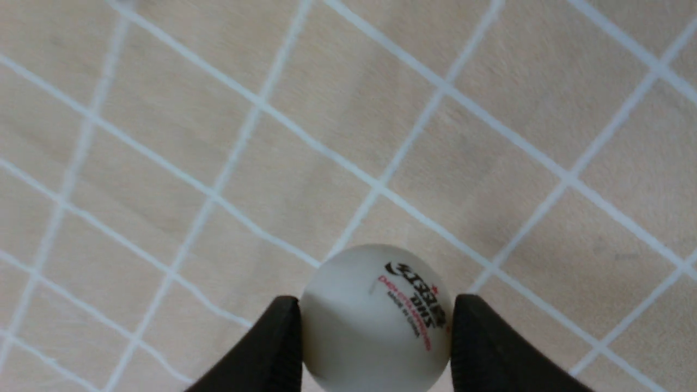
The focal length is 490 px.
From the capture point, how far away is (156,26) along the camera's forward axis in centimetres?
16.2

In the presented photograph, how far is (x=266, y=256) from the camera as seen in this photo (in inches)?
7.36

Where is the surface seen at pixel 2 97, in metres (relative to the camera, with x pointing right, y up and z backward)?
(-0.129, 0.039, -0.179)

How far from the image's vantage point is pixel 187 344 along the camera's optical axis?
0.21 meters

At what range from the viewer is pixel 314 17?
154mm

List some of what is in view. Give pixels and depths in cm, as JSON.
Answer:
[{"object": "smooth matte white ball", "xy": [375, 331], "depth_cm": 10.5}]

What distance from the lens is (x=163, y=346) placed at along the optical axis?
0.21m

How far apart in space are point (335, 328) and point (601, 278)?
0.11 m

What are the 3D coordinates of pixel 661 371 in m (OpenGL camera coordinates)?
(0.110, -0.060, -0.180)

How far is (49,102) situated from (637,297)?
0.22 m

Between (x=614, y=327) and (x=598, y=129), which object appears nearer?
(x=598, y=129)

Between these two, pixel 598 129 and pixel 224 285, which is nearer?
pixel 598 129

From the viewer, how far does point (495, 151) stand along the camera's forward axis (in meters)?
0.16

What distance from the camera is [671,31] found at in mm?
142

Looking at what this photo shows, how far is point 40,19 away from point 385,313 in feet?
0.51

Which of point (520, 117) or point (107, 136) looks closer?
point (520, 117)

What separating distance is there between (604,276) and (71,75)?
197 millimetres

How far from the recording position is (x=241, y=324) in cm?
19.9
